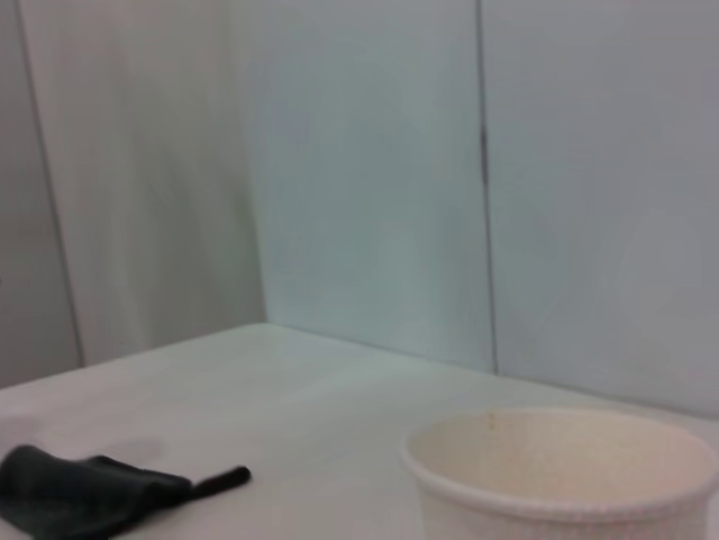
* **the surface at (x=529, y=376) / the surface at (x=203, y=470) distance (cm):** 27.6
* **the surface at (x=376, y=374) / the surface at (x=300, y=91) distance (cm):** 32.6
* **the surface at (x=328, y=245) / the surface at (x=15, y=180) distance (cm):** 128.9
* **lens-to-surface at (x=203, y=470) distance (cm):** 48.4
* **camera range to the surface at (x=15, y=180) (cm):** 172.4
* **sensor-to-surface at (x=529, y=376) distance (cm):** 58.0
